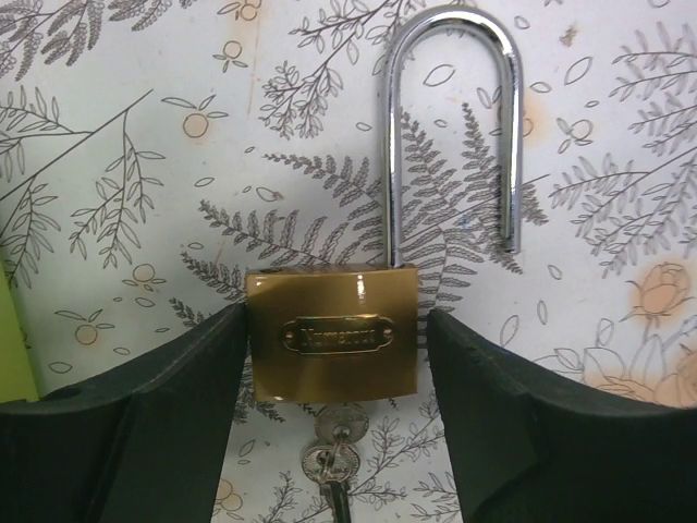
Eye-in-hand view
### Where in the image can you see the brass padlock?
x=331, y=348

